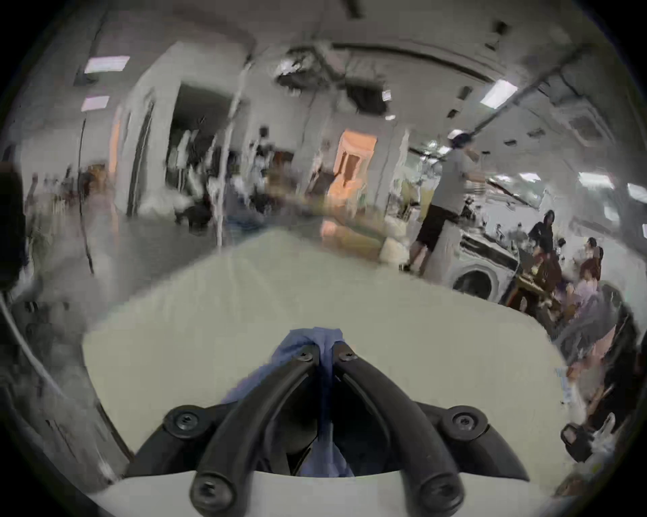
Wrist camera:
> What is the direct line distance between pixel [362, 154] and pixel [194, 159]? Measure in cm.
It comes to 493.1cm.
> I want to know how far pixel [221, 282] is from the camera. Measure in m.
Roughly 0.583m from the viewpoint.
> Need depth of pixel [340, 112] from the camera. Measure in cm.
496.8cm or so.
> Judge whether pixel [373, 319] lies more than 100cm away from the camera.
no
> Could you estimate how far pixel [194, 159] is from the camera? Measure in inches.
I'd estimate 76.4in.
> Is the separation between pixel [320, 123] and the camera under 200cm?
no
